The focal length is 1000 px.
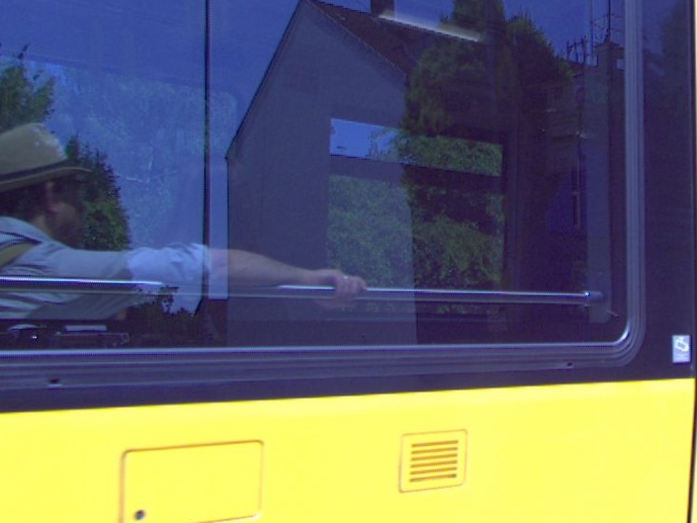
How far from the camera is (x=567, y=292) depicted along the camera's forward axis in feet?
9.38

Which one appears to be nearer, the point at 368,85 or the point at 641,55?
the point at 641,55

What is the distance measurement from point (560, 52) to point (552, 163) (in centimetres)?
31

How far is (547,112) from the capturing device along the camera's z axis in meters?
2.93

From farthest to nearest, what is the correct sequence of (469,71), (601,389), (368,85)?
(368,85) → (469,71) → (601,389)

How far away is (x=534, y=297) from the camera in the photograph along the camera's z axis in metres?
2.85

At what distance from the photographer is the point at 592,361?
286 centimetres

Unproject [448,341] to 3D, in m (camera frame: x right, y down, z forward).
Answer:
(0.26, 0.20, 2.54)

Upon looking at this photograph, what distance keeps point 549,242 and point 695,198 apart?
0.58 metres

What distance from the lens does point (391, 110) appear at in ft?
14.7

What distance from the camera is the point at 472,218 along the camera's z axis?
148 inches

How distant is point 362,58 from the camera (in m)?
4.50

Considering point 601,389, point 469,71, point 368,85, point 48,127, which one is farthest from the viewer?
point 368,85

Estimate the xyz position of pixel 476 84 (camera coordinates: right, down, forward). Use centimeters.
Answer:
(49, -63, 375)

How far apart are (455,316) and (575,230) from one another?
58 centimetres

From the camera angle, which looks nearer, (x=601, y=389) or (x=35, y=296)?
(x=35, y=296)

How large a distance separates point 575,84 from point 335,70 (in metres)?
2.52

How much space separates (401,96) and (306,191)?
2.36 m

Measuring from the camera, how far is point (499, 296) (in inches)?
111

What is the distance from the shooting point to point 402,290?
8.51 feet

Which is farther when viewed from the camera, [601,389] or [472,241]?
[472,241]

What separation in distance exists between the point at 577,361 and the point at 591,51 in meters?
0.89

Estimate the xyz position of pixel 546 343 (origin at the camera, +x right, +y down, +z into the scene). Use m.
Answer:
(0.55, 0.22, 2.73)
